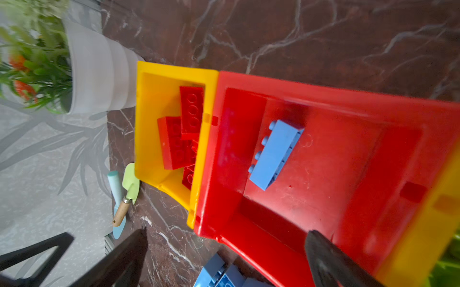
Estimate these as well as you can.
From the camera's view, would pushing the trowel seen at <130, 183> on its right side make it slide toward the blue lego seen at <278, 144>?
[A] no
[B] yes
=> [A] no
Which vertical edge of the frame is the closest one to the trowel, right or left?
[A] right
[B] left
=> [B] left
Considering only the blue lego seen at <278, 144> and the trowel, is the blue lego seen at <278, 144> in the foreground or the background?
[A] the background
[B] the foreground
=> [B] the foreground
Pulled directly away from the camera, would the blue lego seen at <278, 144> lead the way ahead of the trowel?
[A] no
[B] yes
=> [A] no
